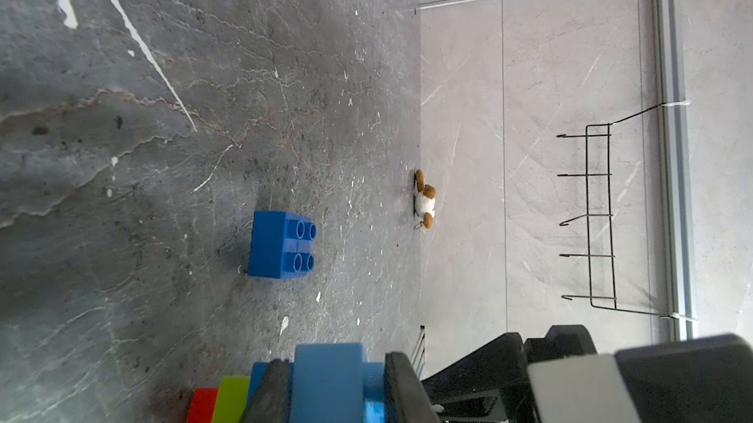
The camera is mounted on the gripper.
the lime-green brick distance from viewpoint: 0.14m.
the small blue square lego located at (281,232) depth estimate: 0.18m.
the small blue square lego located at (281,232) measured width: 0.03m.
